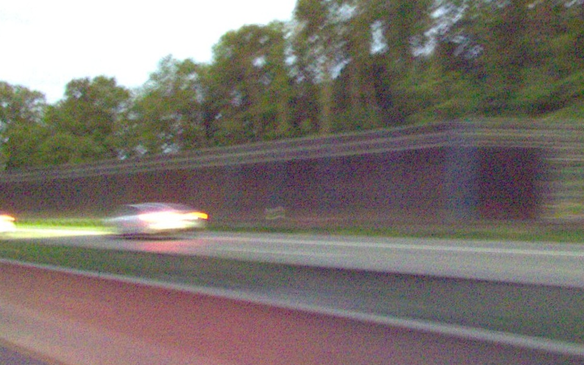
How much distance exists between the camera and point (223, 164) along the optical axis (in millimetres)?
37859

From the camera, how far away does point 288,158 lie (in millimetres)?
33513

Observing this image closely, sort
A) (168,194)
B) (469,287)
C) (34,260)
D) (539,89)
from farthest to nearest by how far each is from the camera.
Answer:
(539,89)
(168,194)
(469,287)
(34,260)

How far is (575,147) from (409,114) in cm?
4290

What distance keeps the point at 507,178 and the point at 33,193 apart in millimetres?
46177

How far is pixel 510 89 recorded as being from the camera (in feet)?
180

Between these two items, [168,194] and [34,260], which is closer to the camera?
[34,260]

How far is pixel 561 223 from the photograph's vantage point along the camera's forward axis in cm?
2058

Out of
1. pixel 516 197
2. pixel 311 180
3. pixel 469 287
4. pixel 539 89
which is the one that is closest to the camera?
pixel 469 287

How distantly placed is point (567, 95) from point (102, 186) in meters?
37.6

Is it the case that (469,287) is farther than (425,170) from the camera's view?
No

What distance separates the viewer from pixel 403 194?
27517 millimetres

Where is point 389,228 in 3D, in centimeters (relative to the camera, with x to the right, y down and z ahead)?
(460, 210, 2797)

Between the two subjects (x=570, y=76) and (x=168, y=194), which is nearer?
(x=168, y=194)

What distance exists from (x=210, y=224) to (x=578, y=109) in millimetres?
34305

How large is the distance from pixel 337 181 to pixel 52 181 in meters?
33.5

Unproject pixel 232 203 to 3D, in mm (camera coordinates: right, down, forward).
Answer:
(-3424, 1265, 36957)

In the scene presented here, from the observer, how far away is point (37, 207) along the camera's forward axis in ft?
188

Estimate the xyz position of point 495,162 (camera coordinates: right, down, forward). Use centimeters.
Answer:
(865, -83, 2507)

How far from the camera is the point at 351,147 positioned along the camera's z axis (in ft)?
99.0

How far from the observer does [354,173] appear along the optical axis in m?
29.8

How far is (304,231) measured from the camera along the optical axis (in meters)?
31.5

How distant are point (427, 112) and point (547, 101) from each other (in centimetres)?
1099
